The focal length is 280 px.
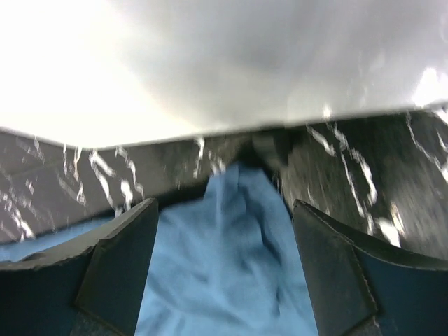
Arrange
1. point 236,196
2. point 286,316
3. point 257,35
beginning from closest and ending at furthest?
point 257,35 → point 236,196 → point 286,316

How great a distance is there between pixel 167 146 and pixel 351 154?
0.460ft

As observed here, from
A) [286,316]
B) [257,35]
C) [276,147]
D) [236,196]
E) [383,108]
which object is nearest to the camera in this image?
[257,35]

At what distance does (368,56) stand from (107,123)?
0.490 feet

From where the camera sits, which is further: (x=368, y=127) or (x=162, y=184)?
(x=162, y=184)

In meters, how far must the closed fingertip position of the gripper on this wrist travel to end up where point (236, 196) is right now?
0.05

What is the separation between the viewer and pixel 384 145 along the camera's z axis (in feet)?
0.54

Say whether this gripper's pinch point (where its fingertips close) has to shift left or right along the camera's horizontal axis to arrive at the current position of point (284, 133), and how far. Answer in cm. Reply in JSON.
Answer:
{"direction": "right", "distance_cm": 3.7}

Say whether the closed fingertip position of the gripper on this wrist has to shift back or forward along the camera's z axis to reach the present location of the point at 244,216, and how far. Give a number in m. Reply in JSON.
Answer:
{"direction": "forward", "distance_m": 0.057}

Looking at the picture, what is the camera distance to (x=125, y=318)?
0.10 metres

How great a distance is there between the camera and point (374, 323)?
69 millimetres

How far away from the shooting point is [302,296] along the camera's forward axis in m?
0.23

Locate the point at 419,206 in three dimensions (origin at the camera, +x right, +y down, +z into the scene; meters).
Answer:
(0.119, 0.022, 0.168)

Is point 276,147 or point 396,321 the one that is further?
point 276,147

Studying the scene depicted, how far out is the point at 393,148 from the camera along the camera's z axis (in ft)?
0.53

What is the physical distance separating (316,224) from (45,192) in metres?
0.33

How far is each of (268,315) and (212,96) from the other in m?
0.20

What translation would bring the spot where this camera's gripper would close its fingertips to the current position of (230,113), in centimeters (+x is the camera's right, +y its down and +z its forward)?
(0.4, -5.1, 0.3)

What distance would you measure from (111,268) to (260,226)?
0.14 metres

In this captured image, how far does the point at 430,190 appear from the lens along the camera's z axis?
162mm

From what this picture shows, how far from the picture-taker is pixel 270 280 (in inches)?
8.68

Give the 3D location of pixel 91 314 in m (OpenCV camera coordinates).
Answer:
(-0.039, 0.041, 0.077)

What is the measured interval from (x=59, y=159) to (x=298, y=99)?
269 mm

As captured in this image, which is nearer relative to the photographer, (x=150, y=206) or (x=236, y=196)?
(x=150, y=206)

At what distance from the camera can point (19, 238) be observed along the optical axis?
0.40 m

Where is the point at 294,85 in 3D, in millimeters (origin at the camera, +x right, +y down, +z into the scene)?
(31, -39, 125)

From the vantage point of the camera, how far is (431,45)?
0.10 metres
